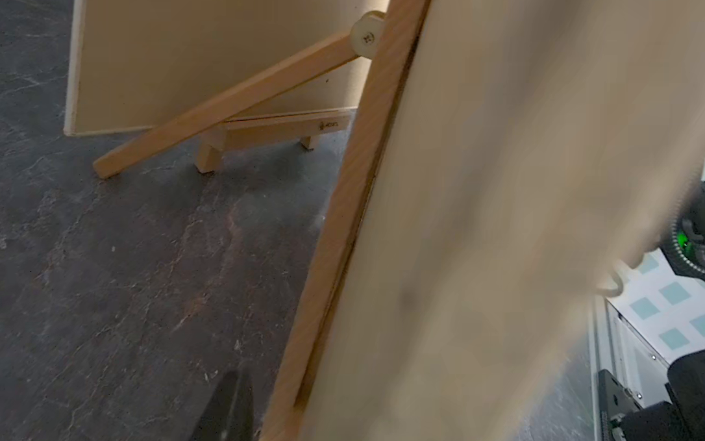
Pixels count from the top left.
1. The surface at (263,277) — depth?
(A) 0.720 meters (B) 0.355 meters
(B)
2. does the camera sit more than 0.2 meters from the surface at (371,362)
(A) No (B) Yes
(A)
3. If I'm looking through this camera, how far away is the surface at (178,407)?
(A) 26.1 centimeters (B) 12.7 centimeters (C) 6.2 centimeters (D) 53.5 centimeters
(A)
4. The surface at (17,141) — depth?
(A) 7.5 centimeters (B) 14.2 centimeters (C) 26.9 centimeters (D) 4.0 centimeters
(C)
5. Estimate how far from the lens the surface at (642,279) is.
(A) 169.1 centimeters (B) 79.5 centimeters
(B)
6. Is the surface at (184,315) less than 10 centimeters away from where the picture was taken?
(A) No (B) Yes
(A)
